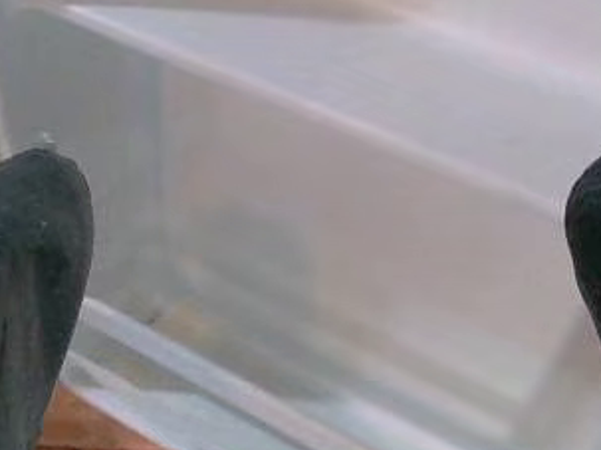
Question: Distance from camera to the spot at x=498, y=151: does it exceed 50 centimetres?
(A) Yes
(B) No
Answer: (B)

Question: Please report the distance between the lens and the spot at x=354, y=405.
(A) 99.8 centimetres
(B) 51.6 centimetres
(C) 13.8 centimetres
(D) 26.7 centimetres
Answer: (B)

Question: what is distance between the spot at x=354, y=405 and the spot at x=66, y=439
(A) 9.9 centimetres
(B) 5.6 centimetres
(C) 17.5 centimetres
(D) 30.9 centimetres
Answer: (D)

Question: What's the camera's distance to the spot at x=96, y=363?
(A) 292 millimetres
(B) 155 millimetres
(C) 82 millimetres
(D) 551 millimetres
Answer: (D)

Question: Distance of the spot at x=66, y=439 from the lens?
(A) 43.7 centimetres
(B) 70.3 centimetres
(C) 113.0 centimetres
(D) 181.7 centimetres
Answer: (B)

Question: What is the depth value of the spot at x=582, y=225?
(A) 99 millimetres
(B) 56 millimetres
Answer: (A)

